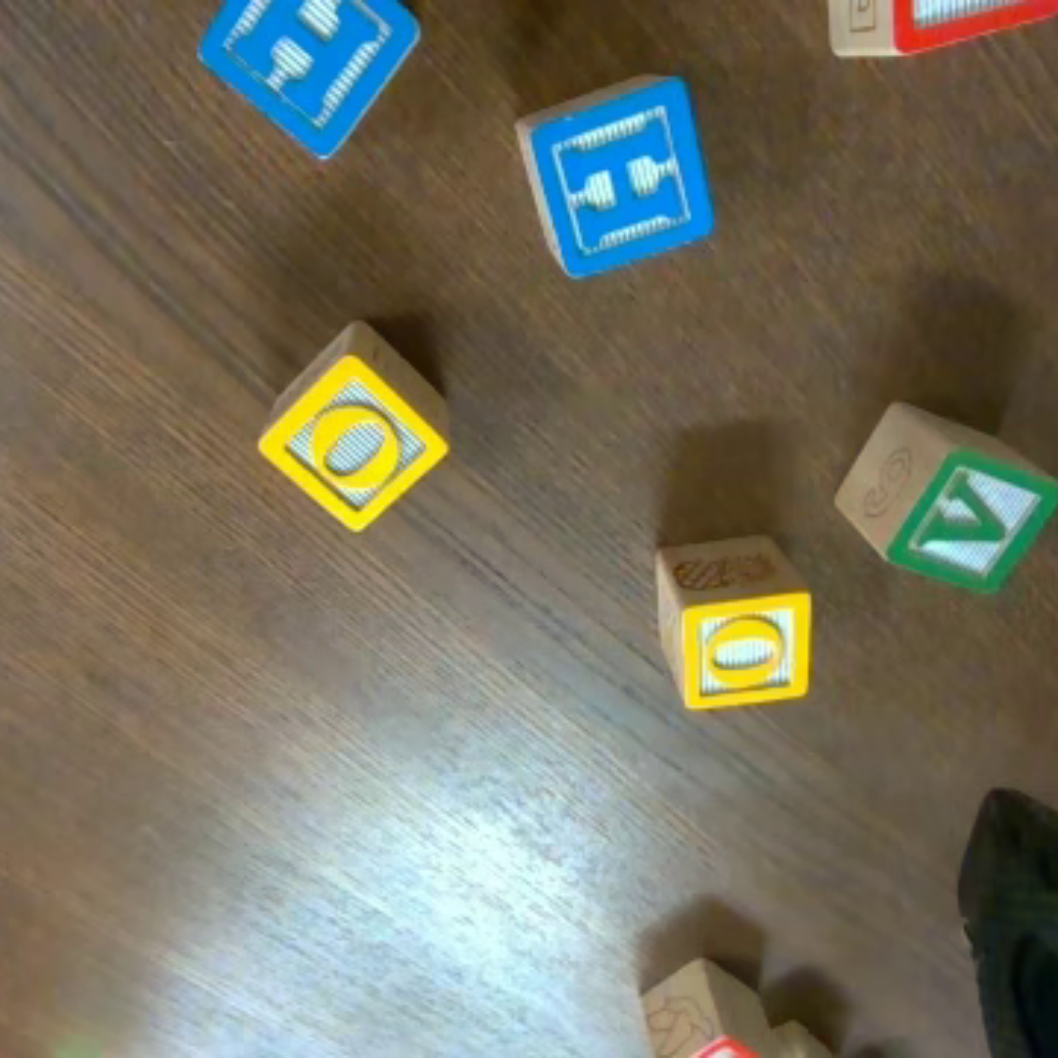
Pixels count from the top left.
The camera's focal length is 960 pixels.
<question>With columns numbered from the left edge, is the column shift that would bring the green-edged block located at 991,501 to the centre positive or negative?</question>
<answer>Negative</answer>
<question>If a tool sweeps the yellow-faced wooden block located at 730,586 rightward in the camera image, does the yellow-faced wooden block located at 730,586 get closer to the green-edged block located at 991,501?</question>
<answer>Yes</answer>
